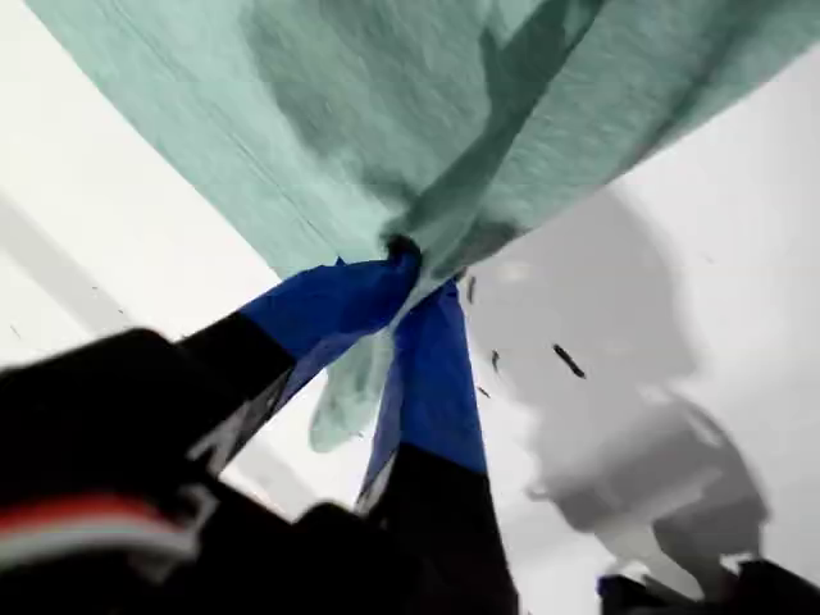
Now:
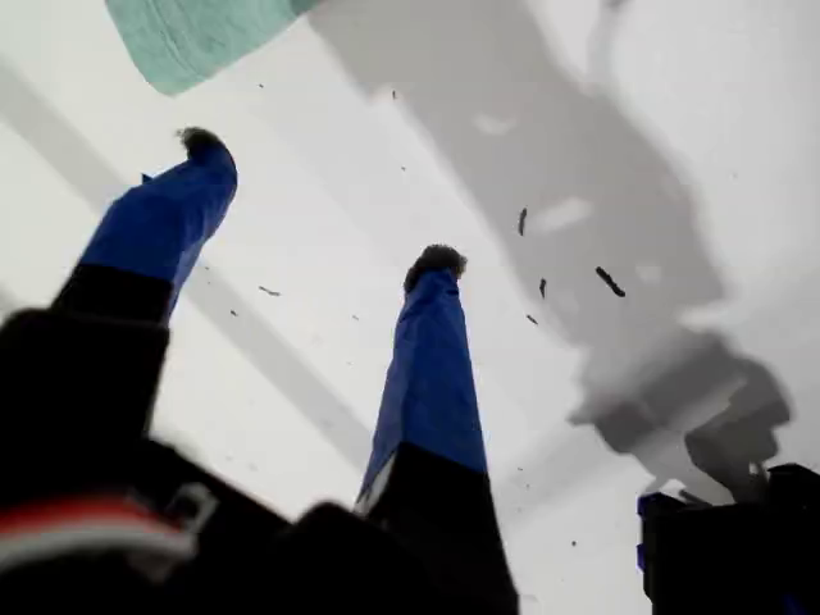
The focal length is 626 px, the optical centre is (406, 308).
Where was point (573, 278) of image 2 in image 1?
[528, 353]
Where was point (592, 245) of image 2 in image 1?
[549, 319]
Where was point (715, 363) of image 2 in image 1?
[686, 452]
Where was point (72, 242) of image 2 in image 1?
out of view
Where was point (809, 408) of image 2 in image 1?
[788, 505]
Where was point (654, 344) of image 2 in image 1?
[618, 427]
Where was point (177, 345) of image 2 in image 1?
hidden
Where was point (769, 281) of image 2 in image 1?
[748, 372]
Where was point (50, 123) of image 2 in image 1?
out of view
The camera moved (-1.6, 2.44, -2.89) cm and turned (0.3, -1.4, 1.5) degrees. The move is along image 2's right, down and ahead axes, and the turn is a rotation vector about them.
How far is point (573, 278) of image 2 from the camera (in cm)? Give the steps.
In image 1: (528, 353)
Lens distortion: small
Corrected for the turn = (528, 353) rotated by (-0.3, 1.4, -1.5) degrees = (545, 353)
Parallax in y = 353 − 278 = 75 px
Pixels from centre = 353 − 308 = 45 px
Depth = (focal length × move down − pixels from centre × move ahead) ÷ parallax = (626 × 2.44 − 45 × (-2.89)) ÷ 75 = (1527.44 − (-130.05)) ÷ 75 = 1657.49 ÷ 75 = 22.1 cm
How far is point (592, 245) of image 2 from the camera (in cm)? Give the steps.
In image 1: (549, 319)
Lens distortion: small
Corrected for the turn = (549, 319) rotated by (-0.3, 1.4, -1.5) degrees = (565, 318)
Parallax in y = 318 − 245 = 73 px
Pixels from centre = 318 − 308 = 10 px
Depth = (focal length × move down − pixels from centre × move ahead) ÷ parallax = (626 × 2.44 − 10 × (-2.89)) ÷ 73 = (1527.44 − (-28.9)) ÷ 73 = 1556.34 ÷ 73 = 21.3 cm
